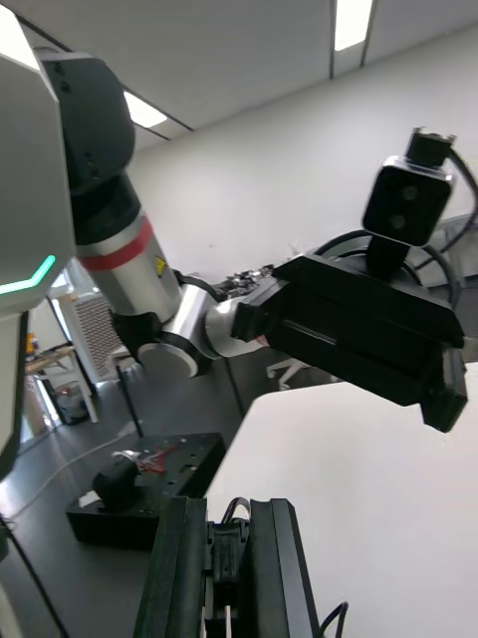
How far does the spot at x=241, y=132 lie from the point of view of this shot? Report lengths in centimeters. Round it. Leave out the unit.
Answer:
524
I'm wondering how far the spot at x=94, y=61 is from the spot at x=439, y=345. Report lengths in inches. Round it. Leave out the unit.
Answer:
13
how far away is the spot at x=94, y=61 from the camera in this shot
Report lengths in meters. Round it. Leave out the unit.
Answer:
0.32
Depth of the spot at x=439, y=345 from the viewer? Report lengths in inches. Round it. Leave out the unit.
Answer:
9
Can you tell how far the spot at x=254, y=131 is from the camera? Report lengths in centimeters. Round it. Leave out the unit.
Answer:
518
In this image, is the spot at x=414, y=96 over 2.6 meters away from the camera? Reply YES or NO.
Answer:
YES
